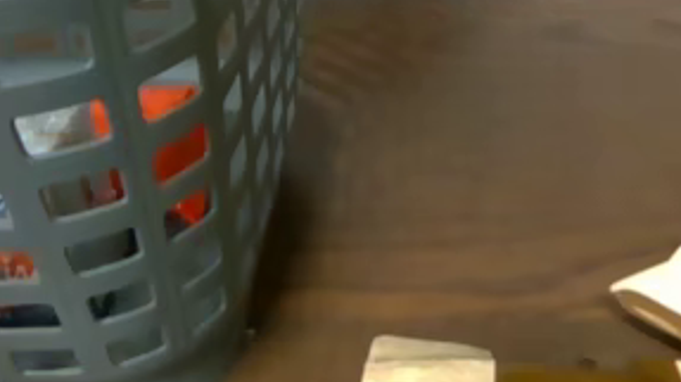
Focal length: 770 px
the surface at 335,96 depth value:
0.480 meters
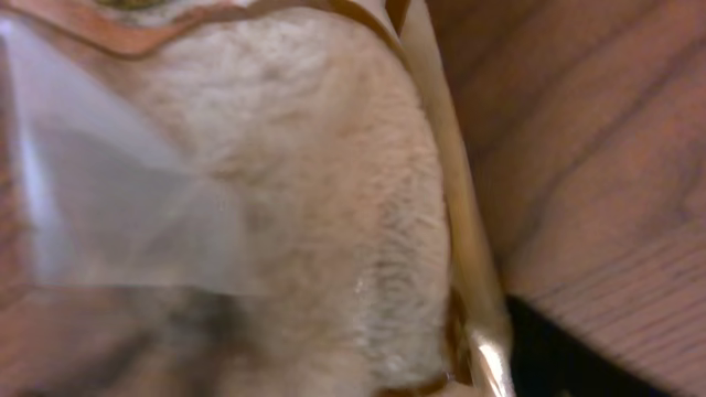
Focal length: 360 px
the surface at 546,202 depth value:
0.094 meters
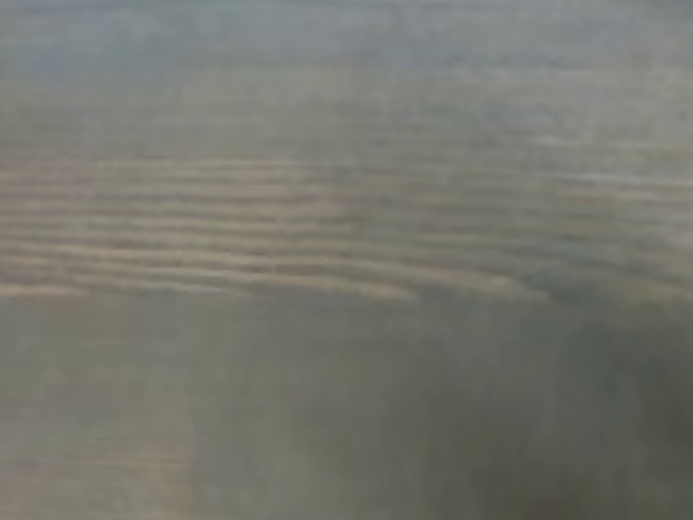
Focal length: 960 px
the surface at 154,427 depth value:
0.431 meters
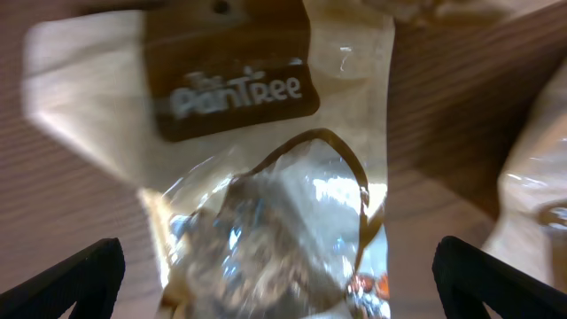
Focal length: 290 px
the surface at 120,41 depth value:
0.109 meters
